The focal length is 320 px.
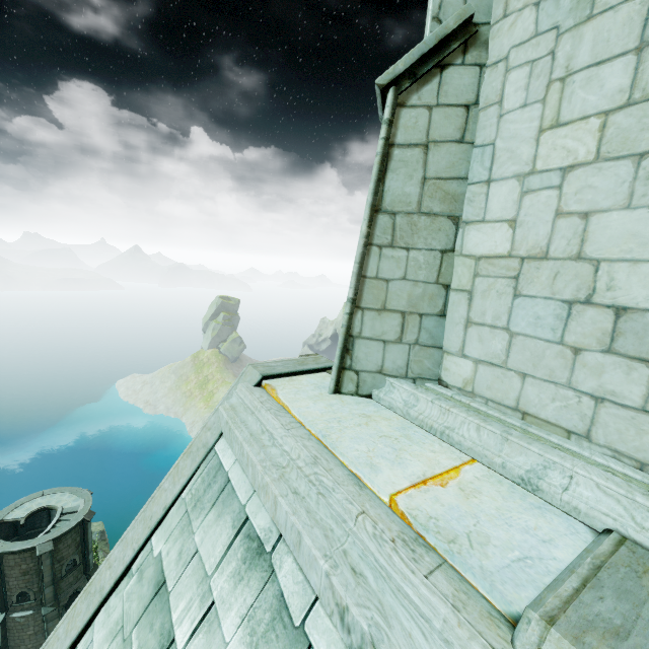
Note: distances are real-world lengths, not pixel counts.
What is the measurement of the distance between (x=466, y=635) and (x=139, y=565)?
385 cm

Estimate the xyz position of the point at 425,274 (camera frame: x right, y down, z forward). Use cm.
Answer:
(112, -56, 361)

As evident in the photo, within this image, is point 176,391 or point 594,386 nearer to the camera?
point 594,386

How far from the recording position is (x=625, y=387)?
2.37 metres

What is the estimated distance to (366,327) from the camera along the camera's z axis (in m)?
3.84

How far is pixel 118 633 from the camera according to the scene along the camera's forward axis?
3363 millimetres

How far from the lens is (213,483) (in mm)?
3721

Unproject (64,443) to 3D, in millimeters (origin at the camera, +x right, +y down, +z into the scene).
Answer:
(-54105, 24785, 67500)

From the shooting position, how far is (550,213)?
2.73 metres

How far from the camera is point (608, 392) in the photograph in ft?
8.06

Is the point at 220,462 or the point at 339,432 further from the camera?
the point at 220,462

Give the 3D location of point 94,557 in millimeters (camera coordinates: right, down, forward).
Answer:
(-20704, 20978, 29250)

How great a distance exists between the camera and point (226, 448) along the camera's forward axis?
155 inches

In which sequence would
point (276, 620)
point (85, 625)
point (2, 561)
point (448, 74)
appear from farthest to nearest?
point (2, 561) > point (85, 625) > point (448, 74) > point (276, 620)

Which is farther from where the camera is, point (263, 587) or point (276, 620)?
point (263, 587)

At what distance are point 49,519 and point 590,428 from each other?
1659 inches

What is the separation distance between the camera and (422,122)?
3359 millimetres

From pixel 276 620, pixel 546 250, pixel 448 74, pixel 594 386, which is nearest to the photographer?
pixel 276 620

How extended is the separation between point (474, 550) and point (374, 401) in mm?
2075

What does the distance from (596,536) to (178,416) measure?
8279 centimetres

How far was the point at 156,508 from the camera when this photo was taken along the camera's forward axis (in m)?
4.12

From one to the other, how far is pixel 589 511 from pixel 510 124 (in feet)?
10.5

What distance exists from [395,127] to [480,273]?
1771 mm
